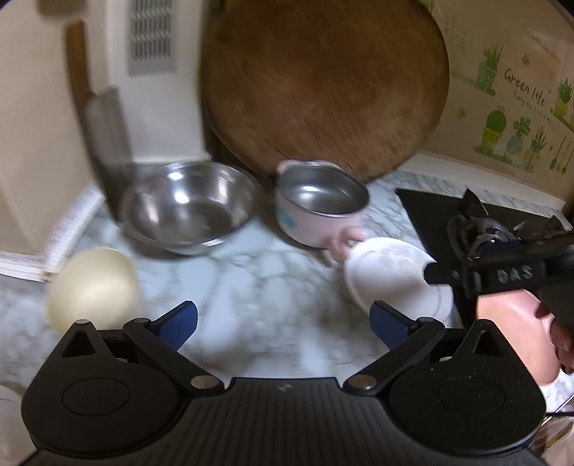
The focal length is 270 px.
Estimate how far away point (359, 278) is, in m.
0.335
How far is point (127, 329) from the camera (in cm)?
8.2
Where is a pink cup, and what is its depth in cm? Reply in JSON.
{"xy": [321, 204], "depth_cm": 39.0}
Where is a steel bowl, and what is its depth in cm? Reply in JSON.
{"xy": [184, 209], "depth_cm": 39.1}
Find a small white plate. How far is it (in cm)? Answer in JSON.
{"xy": [385, 269], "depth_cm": 35.8}
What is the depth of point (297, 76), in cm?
31.0
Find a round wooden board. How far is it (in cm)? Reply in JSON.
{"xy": [345, 83], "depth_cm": 31.9}
